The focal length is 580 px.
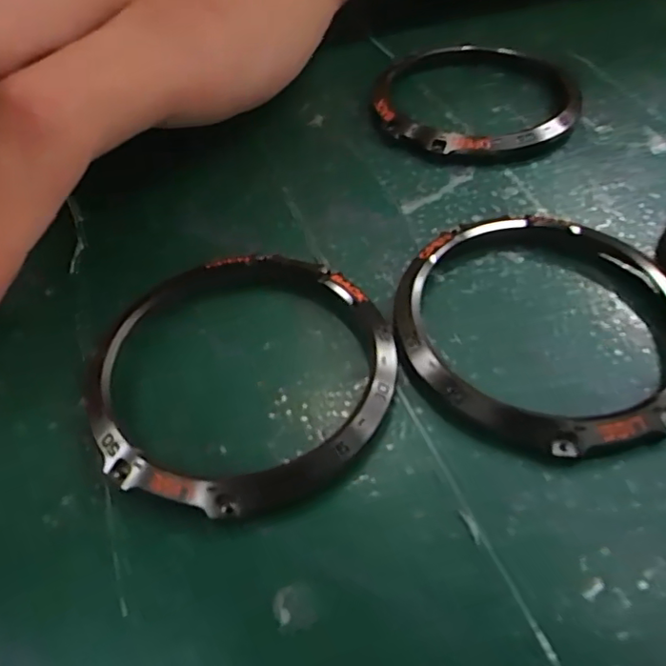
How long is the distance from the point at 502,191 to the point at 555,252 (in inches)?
0.69

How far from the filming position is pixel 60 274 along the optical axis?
10.9 centimetres

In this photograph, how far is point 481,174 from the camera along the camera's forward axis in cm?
11.8

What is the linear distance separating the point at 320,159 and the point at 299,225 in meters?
0.020

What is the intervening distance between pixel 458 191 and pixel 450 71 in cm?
4.5

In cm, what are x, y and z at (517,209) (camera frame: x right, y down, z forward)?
(3.5, -2.4, 11.1)

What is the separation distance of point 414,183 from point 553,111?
0.118 feet

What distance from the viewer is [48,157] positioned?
3.57 inches

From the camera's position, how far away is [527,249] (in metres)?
0.105

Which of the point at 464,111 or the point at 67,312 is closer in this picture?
the point at 67,312

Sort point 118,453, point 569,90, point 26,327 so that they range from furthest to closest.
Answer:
point 569,90 > point 26,327 > point 118,453

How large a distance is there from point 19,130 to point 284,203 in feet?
0.156

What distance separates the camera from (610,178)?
4.56 inches

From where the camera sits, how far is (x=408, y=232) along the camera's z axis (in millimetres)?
110

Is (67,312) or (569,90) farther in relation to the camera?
(569,90)

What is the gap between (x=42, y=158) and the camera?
0.090 m

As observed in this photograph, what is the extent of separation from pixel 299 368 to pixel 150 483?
0.027 metres

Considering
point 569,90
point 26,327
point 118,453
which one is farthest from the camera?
point 569,90

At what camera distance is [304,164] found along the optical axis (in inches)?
4.88

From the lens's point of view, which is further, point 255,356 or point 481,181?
point 481,181

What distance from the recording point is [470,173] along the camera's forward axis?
11.8cm

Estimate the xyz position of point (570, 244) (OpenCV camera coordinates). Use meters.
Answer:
(0.043, -0.016, 0.106)

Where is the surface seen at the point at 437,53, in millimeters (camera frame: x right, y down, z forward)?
(26, -70, 147)
